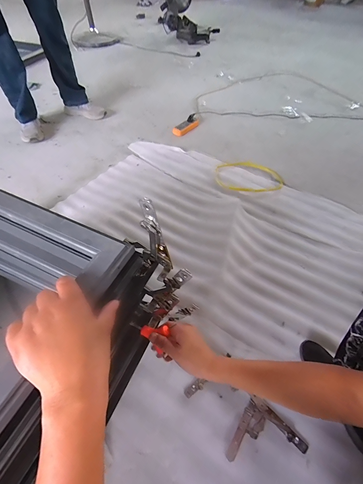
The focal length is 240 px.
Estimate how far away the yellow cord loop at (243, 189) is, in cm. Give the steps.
Endpoints: (215, 175), (283, 179)
Actual span: about 32.7 cm
Span in pixels = sqrt((283 - 215)^2 + (179 - 175)^2) = 68 px
Depth = focal length * actual span / span in pixels = 240 * 32.7 / 68 = 115.4 cm
